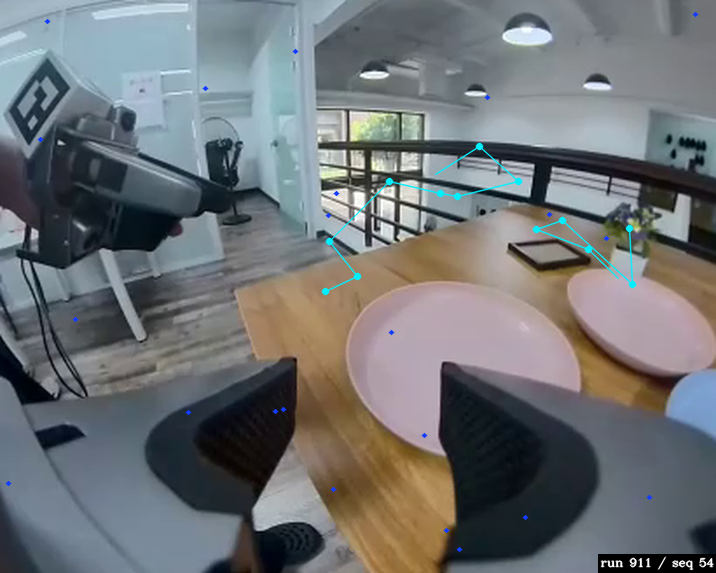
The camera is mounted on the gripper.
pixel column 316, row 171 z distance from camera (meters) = 2.45
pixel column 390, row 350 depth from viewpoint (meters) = 0.31
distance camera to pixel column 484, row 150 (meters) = 1.03
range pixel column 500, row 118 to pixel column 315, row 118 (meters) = 5.00
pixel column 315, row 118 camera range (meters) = 2.17
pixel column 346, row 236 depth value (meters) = 2.59
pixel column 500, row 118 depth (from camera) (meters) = 4.75
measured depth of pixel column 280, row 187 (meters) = 3.28
